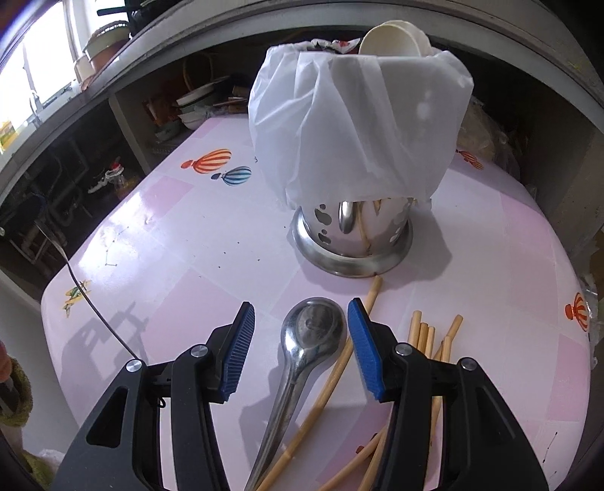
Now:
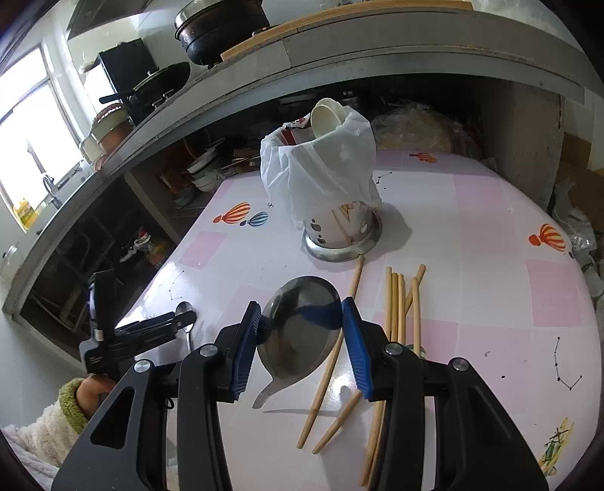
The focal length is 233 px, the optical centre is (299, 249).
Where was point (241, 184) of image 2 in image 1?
[229, 126]
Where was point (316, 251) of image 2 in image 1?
[308, 247]
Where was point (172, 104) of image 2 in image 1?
[171, 15]
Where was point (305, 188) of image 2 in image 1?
[335, 146]
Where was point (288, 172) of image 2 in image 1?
[308, 102]
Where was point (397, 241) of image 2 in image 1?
[430, 268]
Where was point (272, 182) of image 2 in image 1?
[267, 118]
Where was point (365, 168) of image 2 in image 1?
[448, 148]
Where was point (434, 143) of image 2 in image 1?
[482, 147]
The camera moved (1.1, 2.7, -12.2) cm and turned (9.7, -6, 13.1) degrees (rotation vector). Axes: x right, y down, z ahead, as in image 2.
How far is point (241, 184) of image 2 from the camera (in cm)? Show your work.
In image 1: (229, 126)
Lens distortion: too large to triangulate
Estimated depth ≈ 55.6 cm
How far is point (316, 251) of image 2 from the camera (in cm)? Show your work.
In image 1: (308, 247)
Lens distortion: small
Corrected for the turn = (308, 247) rotated by (-9.7, 6, -13.1) degrees = (337, 282)
Shift in y = 282 − 251 = 31 px
Pixels from centre = 282 − 249 = 33 px
Depth = (focal length × move down − pixels from centre × move ahead) / shift = (233 × 2.7 − 33 × (-12.2)) / 31 = (629.1 − (-402.6)) / 31 = 1031.7 / 31 = 33.3 cm
